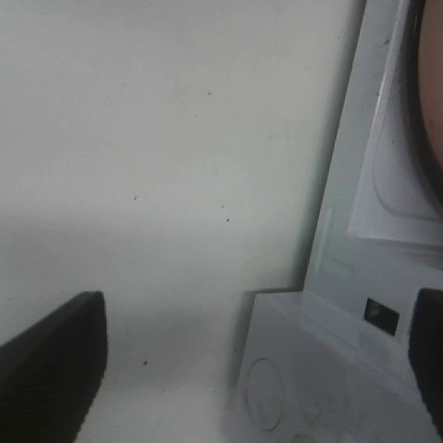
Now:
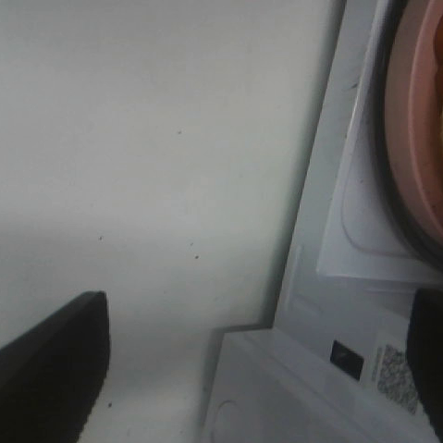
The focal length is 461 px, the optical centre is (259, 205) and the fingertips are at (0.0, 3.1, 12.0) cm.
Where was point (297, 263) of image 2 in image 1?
[327, 226]
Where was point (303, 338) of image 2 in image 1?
[336, 297]
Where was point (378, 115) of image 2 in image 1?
[411, 72]
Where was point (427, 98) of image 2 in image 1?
out of view
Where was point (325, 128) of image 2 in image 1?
[355, 88]
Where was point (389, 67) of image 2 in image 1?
[423, 21]
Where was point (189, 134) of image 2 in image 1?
[217, 98]
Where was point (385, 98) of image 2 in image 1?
[418, 53]
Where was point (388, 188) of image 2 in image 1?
[421, 148]
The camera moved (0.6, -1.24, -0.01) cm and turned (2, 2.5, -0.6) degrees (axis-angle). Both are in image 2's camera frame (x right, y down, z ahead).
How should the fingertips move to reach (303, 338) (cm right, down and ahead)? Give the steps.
Match in image 1: (336, 297)
Lens distortion: small
With the camera's turn undone = (336, 297) rotated by (-2, -2.5, 0.6) degrees = (315, 314)
Disparity in y = 314 − 338 = -24 px
Pixels from centre = 314 − 205 = 109 px
Depth = (focal length × move down − pixels from centre × move ahead) ÷ disparity = (461 × (-1.24) − 109 × (-0.01)) ÷ (-24) = (-571.64 − (-1.09)) ÷ (-24) = -570.55 ÷ (-24) = 23.8 cm
Right of the camera = (x − centre x) × depth ÷ focal length = (303 − 259) × 23.8 ÷ 461 = 2.3 cm
Down from the camera = (y − centre y) × depth ÷ focal length = (338 − 205) × 23.8 ÷ 461 = 6.9 cm
From the fingertips = (right, down, depth) − fingertips = (2.3, 6.9, 23.8) − (0.0, 3.1, 12.0) = (2.3, 3.8, 11.8) cm
Would closing now pinch that exact spot? no
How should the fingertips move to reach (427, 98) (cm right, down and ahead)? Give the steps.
Match in image 1: out of view, so can't triangulate
Depth ≈ 26.8 cm
Right of the camera = (x − centre x) × depth ÷ focal length = (427 − 259) × 26.8 ÷ 461 = 9.8 cm
Down from the camera = (y − centre y) × depth ÷ focal length = (98 − 205) × 26.8 ÷ 461 = -6.2 cm
From the fingertips = (right, down, depth) − fingertips = (9.8, -6.2, 26.8) − (0.0, 3.1, 12.0) = (9.8, -9.3, 14.8) cm
Would closing now pinch that exact spot? no
